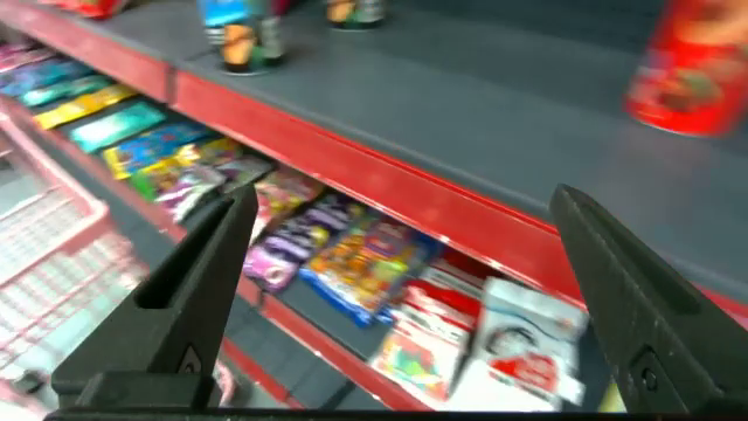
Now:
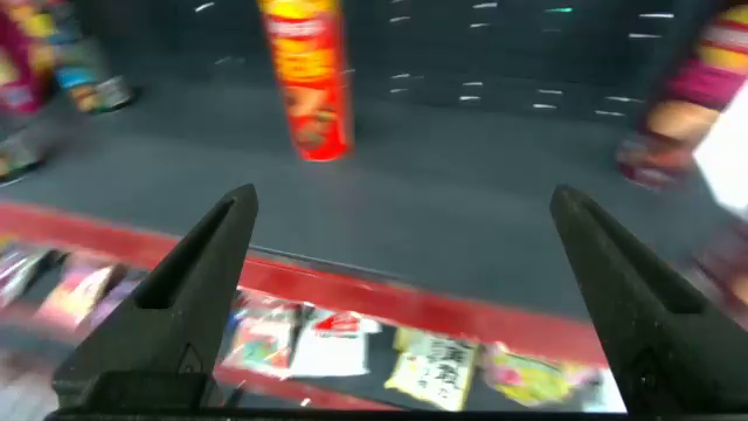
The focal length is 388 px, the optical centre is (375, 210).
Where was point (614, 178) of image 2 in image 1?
out of view
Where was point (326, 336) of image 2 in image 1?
[504, 381]
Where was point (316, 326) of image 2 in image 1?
[494, 364]
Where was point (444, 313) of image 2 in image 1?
out of view
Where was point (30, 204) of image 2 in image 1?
[273, 98]
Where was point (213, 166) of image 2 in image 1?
[503, 105]
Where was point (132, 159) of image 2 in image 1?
[389, 78]
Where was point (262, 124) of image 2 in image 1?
[558, 73]
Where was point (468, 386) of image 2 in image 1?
out of view
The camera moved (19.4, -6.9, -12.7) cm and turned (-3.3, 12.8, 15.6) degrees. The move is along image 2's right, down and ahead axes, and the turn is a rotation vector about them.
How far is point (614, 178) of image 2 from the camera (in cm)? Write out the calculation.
In image 1: out of view, so can't triangulate
Depth by eye ≈ 42.1 cm
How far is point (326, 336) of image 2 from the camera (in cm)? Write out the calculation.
In image 1: (504, 381)
Lens distortion: small
Without the rotation = (504, 381) rotated by (3.3, -12.8, -15.6) degrees = (447, 320)
Disparity in x = 447 − 326 = 121 px
Pixels from centre = 447 − 375 = 72 px
Depth = (focal length × move right − pixels from centre × move ahead) ÷ disparity = (388 × 19.4 − 72 × (-12.7)) ÷ 121 = (7527.2 − (-914.4)) ÷ 121 = 8441.6 ÷ 121 = 69.8 cm
